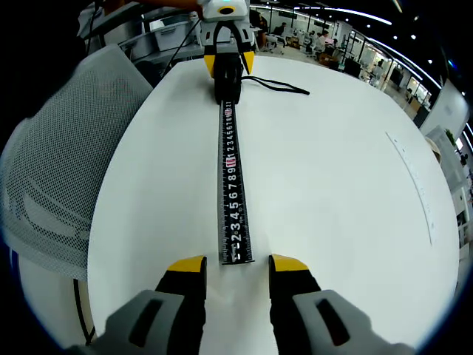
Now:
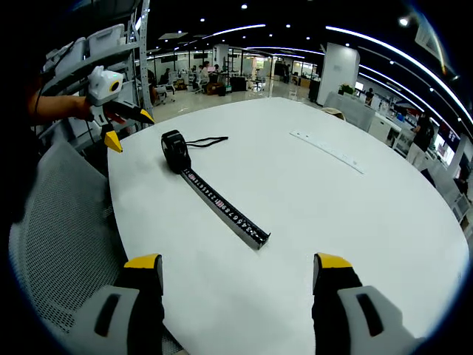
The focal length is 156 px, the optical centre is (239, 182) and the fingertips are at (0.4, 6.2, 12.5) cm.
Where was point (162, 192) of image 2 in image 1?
[188, 120]
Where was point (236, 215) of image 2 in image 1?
[236, 192]
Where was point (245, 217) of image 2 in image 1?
[246, 204]
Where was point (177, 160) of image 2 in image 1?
[221, 86]
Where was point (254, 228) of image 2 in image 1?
[243, 231]
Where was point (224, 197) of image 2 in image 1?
[241, 154]
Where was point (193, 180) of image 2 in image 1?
[226, 117]
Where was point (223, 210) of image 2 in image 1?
[227, 174]
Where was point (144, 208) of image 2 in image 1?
[156, 128]
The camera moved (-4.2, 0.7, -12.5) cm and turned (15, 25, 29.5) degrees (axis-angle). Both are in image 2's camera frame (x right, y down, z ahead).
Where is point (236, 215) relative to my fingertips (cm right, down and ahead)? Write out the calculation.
In image 1: (236, 192)
Lens distortion: small
Corrected for the turn = (236, 192) rotated by (-15, -25, -29.5) degrees = (182, 256)
Shift in x = 182 - 236 = -54 px
Pixels from centre = 182 - 239 = -57 px
Depth = (focal length * move right - pixels from centre * move ahead) / shift = (156 * (-4.2) - (-57) * (-12.5)) / (-54) = (-655.2 - 712.5) / (-54) = -1367.7 / (-54) = 25.3 cm
Right of the camera = (x - centre x) * depth / focal length = (236 - 239) * 25.3 / 156 = -0.5 cm
Down from the camera = (y - centre y) * depth / focal length = (215 - 182) * 25.3 / 156 = 5.4 cm
Offset = (right, down, depth) - fingertips = (-0.5, 5.4, 25.3) - (0.4, 6.2, 12.5) = (-0.9, -0.8, 12.8) cm
Would closing now pinch that exact spot? no
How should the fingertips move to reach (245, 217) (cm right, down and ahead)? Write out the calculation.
In image 1: (246, 204)
Lens distortion: small
Corrected for the turn = (246, 204) rotated by (-15, -25, -29.5) degrees = (199, 261)
Shift in x = 199 - 245 = -46 px
Pixels from centre = 199 - 239 = -40 px
Depth = (focal length * move right - pixels from centre * move ahead) / shift = (156 * (-4.2) - (-40) * (-12.5)) / (-46) = (-655.2 - 500) / (-46) = -1155.2 / (-46) = 25.1 cm
Right of the camera = (x - centre x) * depth / focal length = (245 - 239) * 25.1 / 156 = 1.0 cm
Down from the camera = (y - centre y) * depth / focal length = (217 - 182) * 25.1 / 156 = 5.6 cm
Offset = (right, down, depth) - fingertips = (1.0, 5.6, 25.1) - (0.4, 6.2, 12.5) = (0.6, -0.6, 12.6) cm
Would closing now pinch that exact spot? no
